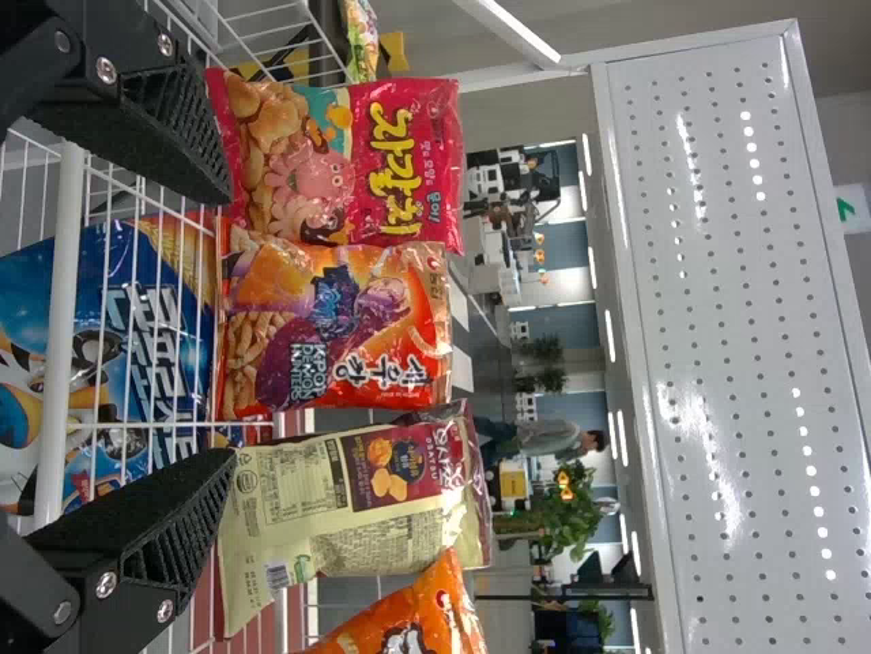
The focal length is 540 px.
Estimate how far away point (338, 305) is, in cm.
45.6
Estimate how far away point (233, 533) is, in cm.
40.0
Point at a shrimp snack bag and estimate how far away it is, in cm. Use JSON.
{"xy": [343, 326], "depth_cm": 45.6}
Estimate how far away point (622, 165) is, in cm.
50.2
